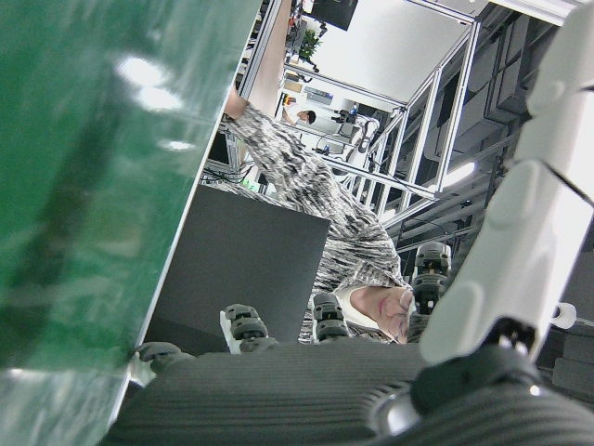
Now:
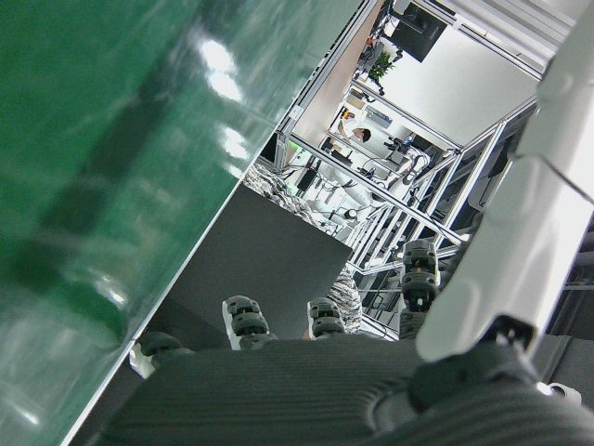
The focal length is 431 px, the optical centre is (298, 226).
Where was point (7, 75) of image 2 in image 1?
out of view
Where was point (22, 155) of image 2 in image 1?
out of view
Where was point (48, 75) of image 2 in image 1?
out of view
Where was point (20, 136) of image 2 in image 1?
out of view
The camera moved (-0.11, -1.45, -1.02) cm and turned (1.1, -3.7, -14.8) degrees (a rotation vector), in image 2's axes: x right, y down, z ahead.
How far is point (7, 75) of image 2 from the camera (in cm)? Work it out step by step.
Same point in image 1: out of view, so can't triangulate
Estimated depth ≈ 13.5 cm
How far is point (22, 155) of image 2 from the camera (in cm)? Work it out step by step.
Same point in image 1: out of view, so can't triangulate
Estimated depth ≈ 13.8 cm
